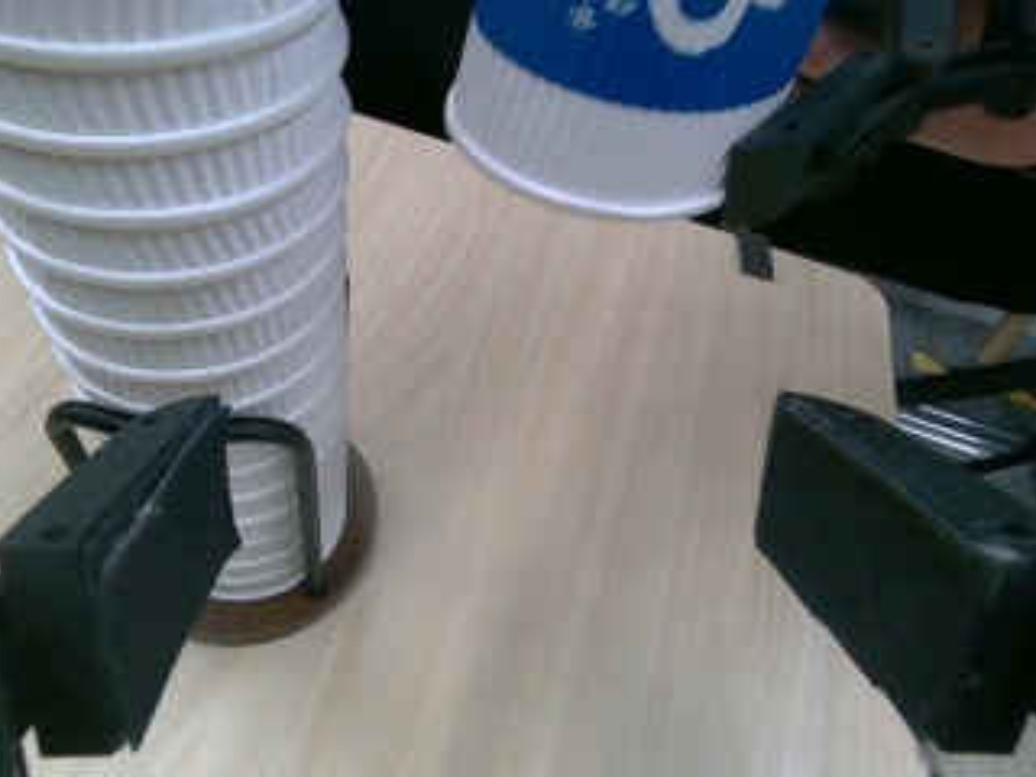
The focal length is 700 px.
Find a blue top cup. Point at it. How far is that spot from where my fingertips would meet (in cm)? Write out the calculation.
Where the fingertips would meet: at (488, 435), depth ~ 11.4 cm
Blue top cup: at (658, 56), depth ~ 12.4 cm
Ahead = object depth - fingertip depth = 12.4 - 11.4 = 1.0 cm
Right of the fingertips ~ 3.1 cm
Down from the fingertips ~ -6.7 cm
Total distance = sqrt(ahead**2 + right**2 + down**2) = sqrt(1.0**2 + 3.1**2 + (-6.7)**2) = 7.4 cm
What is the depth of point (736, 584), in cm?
30.9
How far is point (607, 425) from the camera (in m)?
0.357
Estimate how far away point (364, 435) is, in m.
0.334
